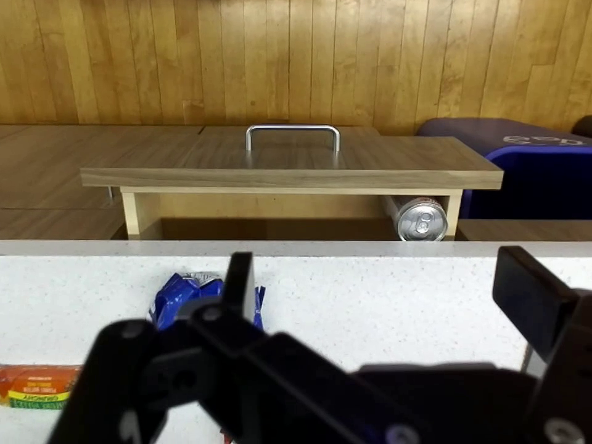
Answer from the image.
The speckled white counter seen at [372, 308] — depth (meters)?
Approx. 0.466 meters
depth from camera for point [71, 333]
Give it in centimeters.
Approx. 47.1 centimeters
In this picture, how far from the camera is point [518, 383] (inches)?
Approx. 3.7 inches
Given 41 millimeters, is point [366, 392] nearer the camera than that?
No
